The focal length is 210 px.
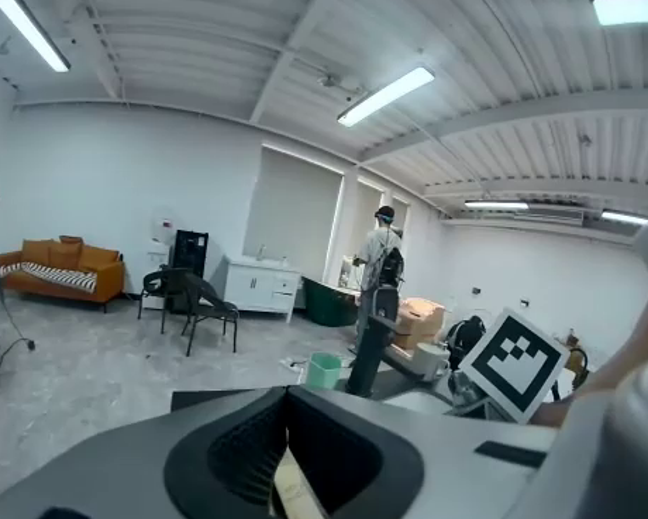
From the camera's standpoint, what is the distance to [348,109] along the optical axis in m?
2.087

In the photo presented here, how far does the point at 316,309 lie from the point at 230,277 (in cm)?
137.8

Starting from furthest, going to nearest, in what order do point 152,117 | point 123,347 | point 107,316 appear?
point 152,117 > point 107,316 > point 123,347

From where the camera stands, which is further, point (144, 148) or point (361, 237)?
point (361, 237)

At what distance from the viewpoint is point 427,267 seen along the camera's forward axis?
16.662ft

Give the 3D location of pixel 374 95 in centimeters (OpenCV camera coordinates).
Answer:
(51.1, -150.6, 175.5)

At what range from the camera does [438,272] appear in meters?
5.188

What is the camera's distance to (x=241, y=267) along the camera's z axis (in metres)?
2.466

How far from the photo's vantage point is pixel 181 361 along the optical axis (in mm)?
1327

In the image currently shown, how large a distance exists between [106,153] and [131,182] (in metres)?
0.570

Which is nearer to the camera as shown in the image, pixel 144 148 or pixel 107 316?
pixel 107 316

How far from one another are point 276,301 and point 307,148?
2.473 metres

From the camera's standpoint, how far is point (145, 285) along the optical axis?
1.621m

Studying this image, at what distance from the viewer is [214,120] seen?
8.129 feet

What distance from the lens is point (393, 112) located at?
2395 millimetres

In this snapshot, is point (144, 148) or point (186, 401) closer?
point (186, 401)

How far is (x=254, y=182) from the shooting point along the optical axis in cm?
291.7

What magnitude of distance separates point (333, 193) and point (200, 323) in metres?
2.951

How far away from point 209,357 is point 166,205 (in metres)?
2.052

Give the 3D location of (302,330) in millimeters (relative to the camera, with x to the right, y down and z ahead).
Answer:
(-275, 953, 2734)

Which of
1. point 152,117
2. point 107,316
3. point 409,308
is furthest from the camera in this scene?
point 409,308

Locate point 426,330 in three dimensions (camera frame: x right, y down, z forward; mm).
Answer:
(1603, 1053, 3110)

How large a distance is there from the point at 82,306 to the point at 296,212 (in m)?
3.245
